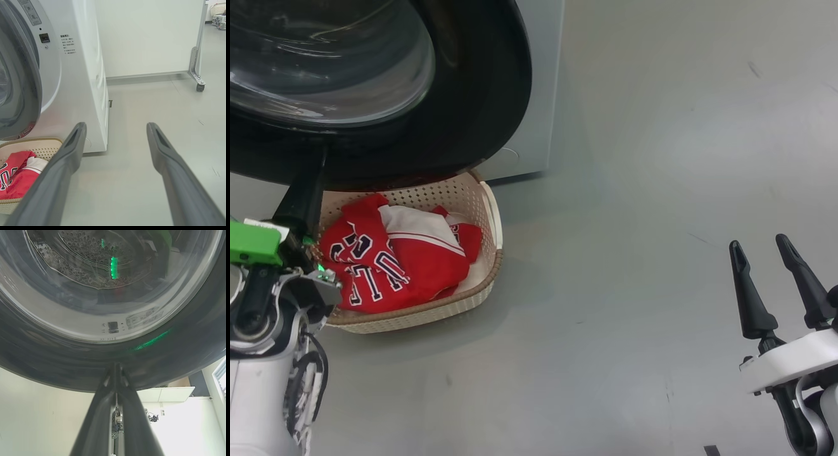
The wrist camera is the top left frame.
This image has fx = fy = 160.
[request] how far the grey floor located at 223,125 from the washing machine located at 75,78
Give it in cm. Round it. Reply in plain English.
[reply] Close to 64 cm.
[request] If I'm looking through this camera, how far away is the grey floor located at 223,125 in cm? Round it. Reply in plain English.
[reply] I'd say 66 cm.
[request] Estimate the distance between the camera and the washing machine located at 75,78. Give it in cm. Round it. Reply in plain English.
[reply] Roughly 39 cm from the viewpoint.
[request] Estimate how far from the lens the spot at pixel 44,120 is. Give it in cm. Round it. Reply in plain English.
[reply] Approximately 48 cm.
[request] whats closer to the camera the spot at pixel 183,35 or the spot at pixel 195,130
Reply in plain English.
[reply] The spot at pixel 195,130.
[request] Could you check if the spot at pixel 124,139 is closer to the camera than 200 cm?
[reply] Yes.
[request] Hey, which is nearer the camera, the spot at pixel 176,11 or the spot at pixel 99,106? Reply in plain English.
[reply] That's the spot at pixel 99,106.
